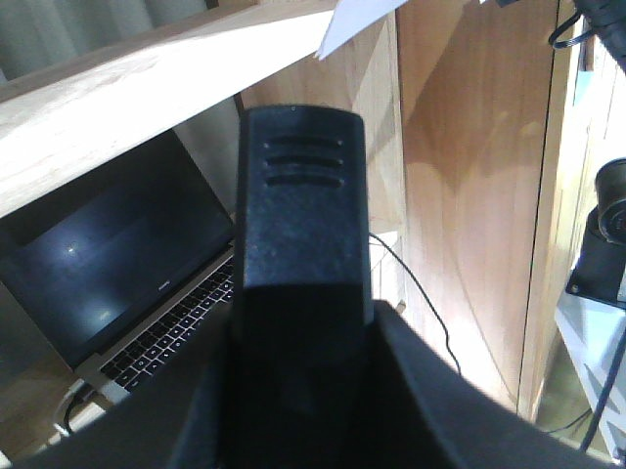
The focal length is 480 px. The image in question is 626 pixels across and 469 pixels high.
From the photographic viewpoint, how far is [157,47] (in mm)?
531

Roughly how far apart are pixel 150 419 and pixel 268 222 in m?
0.044

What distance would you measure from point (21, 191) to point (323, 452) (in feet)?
0.848

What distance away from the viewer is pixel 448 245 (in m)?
0.860

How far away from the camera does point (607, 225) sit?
506 mm

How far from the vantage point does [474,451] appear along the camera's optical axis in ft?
0.194

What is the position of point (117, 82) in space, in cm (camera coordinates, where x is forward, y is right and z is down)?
(43.3, -16.5, -11.6)

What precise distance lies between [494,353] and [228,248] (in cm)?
56.6

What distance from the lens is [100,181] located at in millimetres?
637

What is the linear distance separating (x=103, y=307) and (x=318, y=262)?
61.7cm

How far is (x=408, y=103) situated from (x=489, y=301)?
403 millimetres

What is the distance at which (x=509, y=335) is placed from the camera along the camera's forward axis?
35.83 inches

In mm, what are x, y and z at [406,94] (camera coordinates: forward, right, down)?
(729, 156, -179)

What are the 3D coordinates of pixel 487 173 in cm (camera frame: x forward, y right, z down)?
(73.2, 27.9, -5.9)

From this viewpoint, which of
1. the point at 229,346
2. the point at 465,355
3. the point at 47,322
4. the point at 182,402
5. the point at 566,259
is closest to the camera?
the point at 182,402

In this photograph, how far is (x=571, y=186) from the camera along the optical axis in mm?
769

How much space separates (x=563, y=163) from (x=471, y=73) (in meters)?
0.185

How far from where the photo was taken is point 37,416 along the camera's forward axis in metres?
0.587

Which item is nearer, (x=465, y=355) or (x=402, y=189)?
(x=402, y=189)

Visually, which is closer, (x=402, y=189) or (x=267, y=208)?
(x=267, y=208)

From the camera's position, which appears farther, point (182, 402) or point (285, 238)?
point (285, 238)

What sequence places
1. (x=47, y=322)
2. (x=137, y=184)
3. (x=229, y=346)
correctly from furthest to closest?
(x=137, y=184) → (x=47, y=322) → (x=229, y=346)

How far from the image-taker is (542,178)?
2.267 feet
